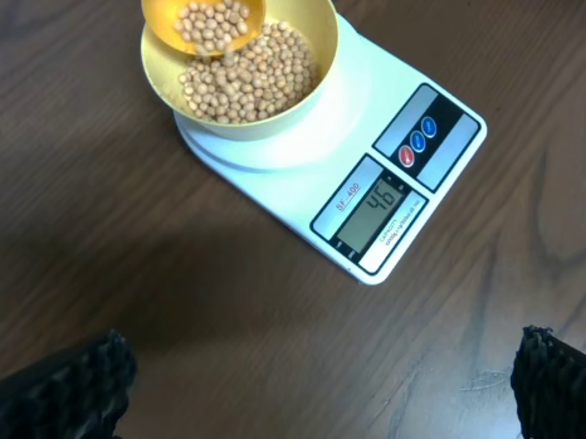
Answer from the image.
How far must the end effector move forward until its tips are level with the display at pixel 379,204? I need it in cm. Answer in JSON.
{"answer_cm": 18.3}
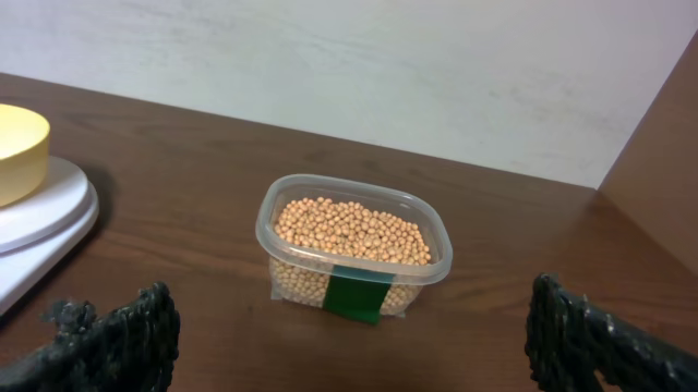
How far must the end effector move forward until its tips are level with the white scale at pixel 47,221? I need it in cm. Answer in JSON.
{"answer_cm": 16.5}
